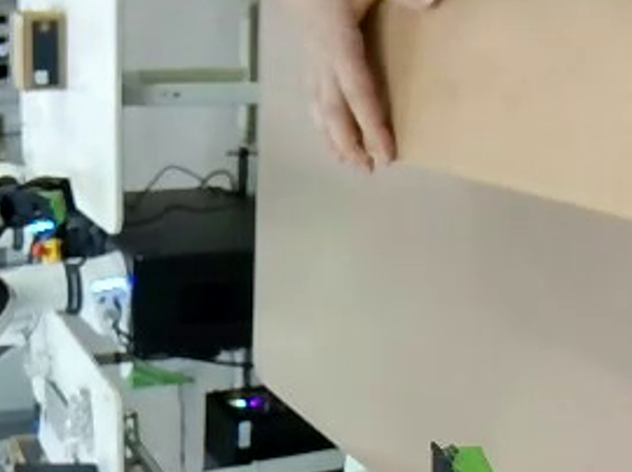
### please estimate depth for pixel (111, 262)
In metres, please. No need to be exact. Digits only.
1.80

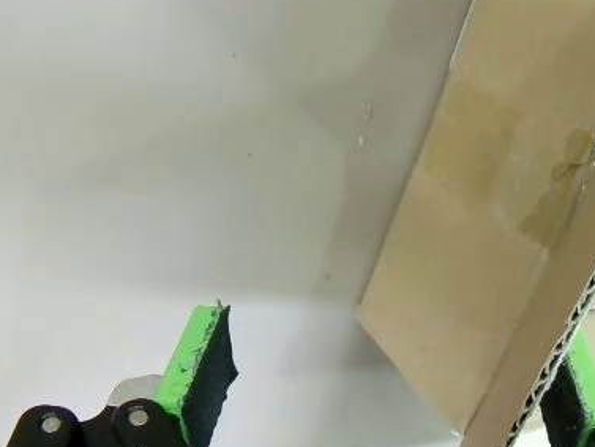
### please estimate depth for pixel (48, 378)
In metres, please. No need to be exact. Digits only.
0.26

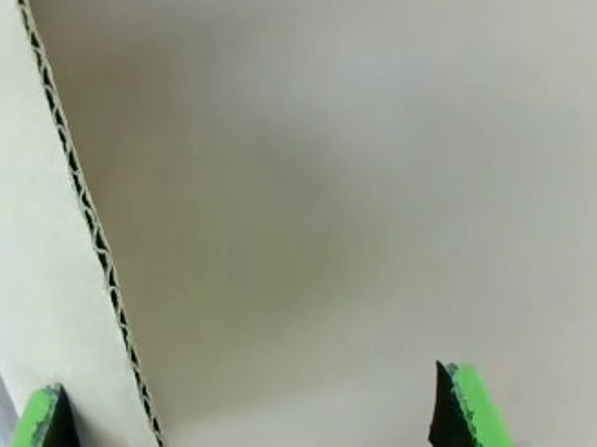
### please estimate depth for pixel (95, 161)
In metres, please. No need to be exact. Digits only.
0.29

